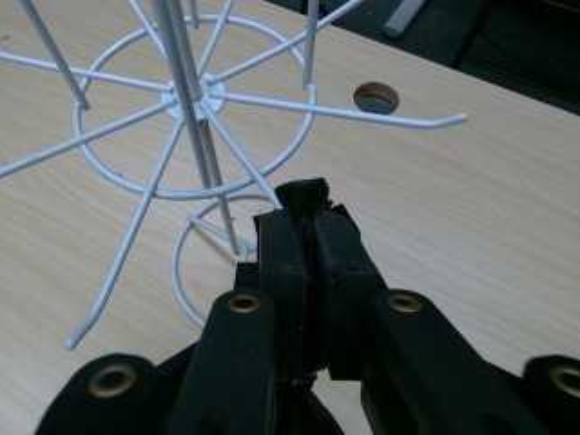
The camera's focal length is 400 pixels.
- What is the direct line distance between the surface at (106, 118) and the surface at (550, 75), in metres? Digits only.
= 1.391
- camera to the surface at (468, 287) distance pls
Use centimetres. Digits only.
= 34.1
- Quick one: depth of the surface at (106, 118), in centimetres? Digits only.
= 41.0
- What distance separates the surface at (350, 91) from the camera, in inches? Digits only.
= 17.1
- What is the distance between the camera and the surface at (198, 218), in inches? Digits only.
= 13.8
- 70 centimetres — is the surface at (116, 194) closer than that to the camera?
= Yep.
